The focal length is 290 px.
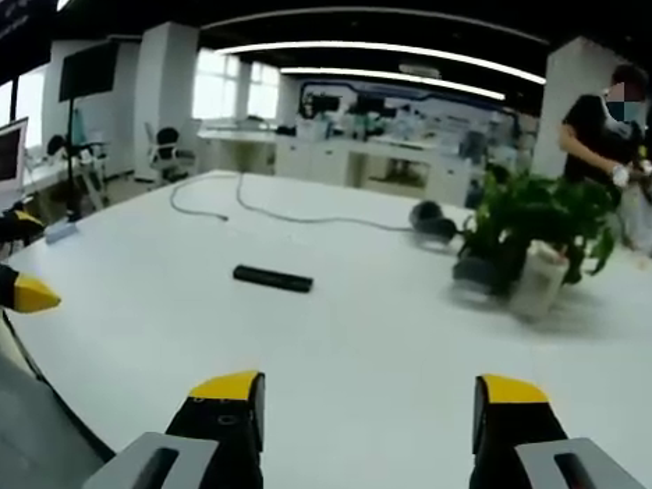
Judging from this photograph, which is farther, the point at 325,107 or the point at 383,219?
the point at 325,107

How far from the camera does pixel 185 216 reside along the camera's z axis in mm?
788

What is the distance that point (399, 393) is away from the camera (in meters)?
0.315

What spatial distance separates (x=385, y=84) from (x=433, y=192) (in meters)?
2.534

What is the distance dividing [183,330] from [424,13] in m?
3.713

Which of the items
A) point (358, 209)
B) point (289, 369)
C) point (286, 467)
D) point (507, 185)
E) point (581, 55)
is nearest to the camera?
point (286, 467)

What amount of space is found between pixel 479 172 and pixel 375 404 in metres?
2.682

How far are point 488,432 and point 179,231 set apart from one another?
2.498 feet

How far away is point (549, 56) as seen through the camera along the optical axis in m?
2.223

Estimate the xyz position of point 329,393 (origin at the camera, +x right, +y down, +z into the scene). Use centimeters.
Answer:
(0.0, 17.4, 31.4)

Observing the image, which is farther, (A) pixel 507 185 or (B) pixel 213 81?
(B) pixel 213 81

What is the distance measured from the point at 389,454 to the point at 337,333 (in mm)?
200

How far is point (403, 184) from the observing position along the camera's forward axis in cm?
337.6

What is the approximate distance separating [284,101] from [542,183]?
4.874 meters

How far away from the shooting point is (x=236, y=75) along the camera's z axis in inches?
170.81

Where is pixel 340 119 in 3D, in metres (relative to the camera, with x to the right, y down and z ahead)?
(0.171, -1.762, 3.887)

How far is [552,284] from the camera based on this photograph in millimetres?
387

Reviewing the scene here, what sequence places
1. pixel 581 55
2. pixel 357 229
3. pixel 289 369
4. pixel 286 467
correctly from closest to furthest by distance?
1. pixel 286 467
2. pixel 289 369
3. pixel 357 229
4. pixel 581 55

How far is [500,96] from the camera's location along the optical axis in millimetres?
3465

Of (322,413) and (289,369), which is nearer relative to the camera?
(322,413)

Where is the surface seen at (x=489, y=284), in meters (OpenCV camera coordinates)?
(0.292, 0.076, 0.469)

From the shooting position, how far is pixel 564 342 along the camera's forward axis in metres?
0.371

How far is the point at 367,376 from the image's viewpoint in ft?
1.116
